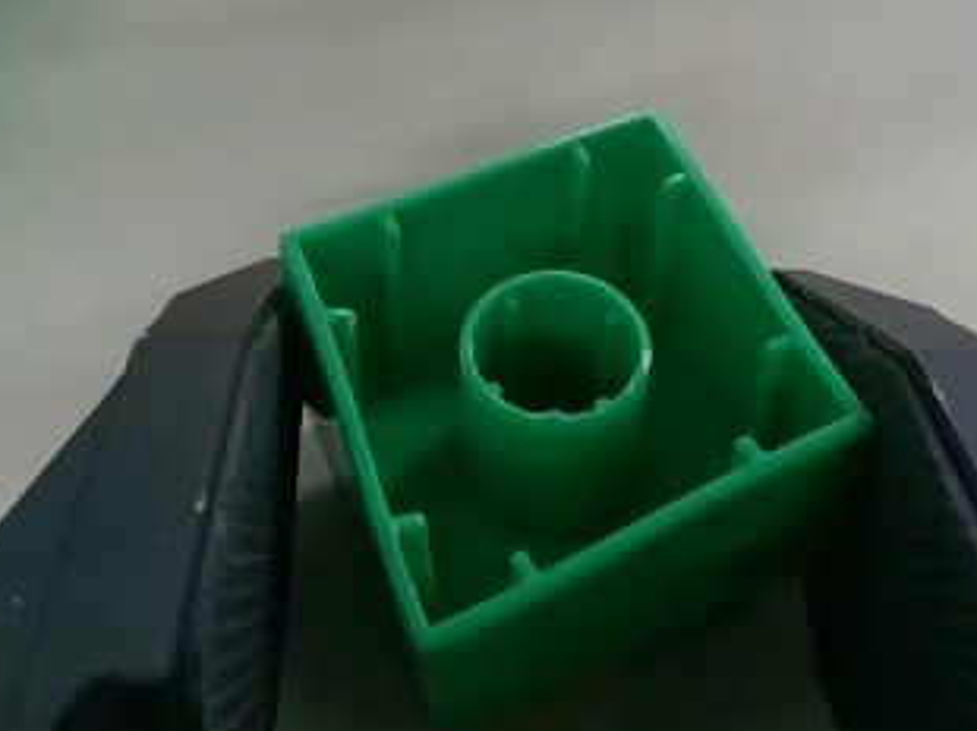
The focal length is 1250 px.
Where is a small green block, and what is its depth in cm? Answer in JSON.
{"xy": [603, 436], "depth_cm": 8.7}
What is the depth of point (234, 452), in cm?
7.2
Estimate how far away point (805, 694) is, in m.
0.087
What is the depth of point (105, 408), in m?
0.074
